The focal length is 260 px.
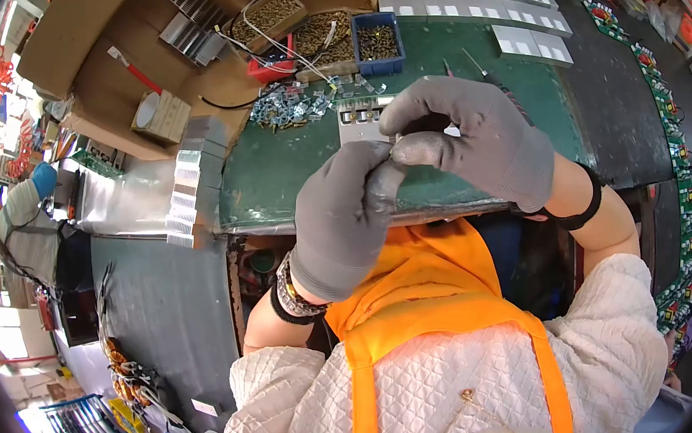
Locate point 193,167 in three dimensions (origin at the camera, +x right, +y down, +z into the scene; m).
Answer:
(-0.303, -0.089, 0.446)

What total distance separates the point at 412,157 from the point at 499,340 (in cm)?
19.4

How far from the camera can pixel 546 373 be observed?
0.481ft

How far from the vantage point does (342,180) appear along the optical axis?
167mm

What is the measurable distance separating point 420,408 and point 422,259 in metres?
0.411

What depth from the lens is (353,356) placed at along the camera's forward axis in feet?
0.778

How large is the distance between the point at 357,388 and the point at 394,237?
453mm

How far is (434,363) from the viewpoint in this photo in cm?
19.6

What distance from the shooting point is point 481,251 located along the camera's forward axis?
516 mm

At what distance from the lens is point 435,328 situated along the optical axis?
21.4 centimetres

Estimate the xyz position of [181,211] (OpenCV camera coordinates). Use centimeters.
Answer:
(-32.8, -0.2, 44.7)

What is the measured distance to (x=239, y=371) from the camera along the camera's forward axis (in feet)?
0.840

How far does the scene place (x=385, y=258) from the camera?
1.906ft

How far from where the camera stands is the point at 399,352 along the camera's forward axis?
0.222 meters

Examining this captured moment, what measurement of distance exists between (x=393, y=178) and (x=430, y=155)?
0.104 feet

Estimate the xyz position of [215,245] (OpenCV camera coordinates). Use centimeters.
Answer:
(-27.8, 6.7, 50.9)

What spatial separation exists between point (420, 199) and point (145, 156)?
716 mm

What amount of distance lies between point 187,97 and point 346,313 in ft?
2.183
